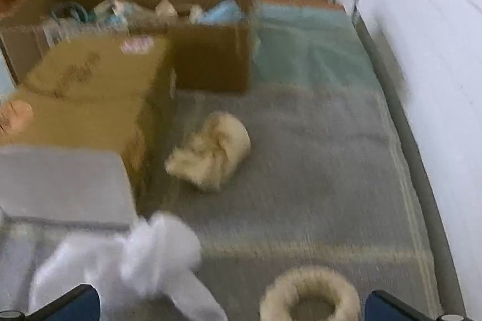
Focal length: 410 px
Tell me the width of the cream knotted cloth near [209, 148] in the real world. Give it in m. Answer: 0.038
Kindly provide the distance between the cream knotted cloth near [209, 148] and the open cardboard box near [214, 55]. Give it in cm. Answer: 9.3
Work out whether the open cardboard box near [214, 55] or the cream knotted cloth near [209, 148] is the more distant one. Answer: open cardboard box
